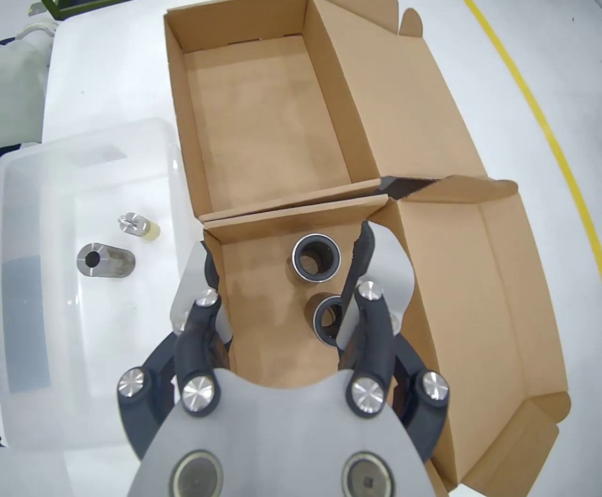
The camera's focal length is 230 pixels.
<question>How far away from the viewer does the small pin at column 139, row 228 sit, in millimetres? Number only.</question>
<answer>261</answer>
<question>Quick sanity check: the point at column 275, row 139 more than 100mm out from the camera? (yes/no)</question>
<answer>yes</answer>
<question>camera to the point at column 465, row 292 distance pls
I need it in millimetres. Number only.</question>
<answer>274</answer>
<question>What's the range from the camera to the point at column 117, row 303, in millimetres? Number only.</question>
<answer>284</answer>
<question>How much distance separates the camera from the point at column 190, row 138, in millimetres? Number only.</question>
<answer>290</answer>
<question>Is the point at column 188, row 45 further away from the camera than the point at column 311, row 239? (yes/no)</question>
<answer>yes</answer>
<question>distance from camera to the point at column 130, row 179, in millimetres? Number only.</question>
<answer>308</answer>
